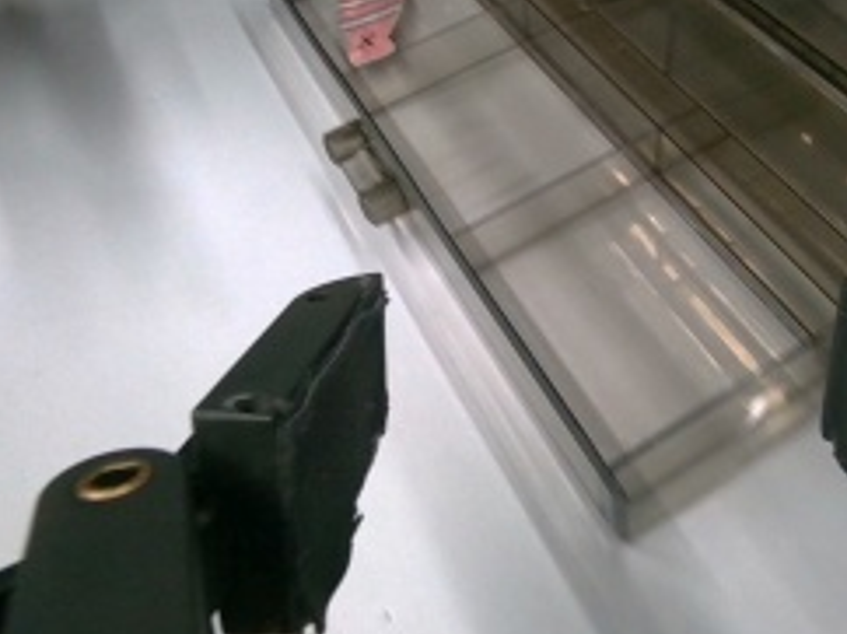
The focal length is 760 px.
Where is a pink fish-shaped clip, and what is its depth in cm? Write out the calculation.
Location: (369, 5)
Edges: (341, 14), (400, 14)
Span in the image = 400 − 341 = 59 px
Actual span ≈ 2.1 cm
Distance from the camera = focal length × actual span / span in the image = 760 × 2.1 / 59 = 27.1 cm
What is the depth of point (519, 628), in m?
0.152
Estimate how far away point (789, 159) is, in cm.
16.2
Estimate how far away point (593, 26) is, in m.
0.215
